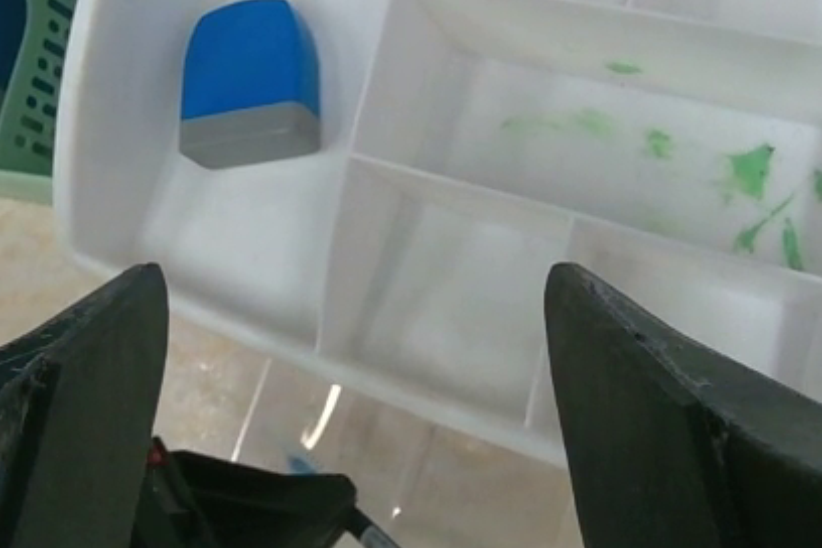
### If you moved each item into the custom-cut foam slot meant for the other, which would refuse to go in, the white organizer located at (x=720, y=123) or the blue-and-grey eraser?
the white organizer

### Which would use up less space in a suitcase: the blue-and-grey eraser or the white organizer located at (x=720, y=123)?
the blue-and-grey eraser

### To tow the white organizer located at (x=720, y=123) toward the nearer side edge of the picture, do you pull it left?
no

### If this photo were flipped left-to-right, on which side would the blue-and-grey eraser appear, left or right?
right

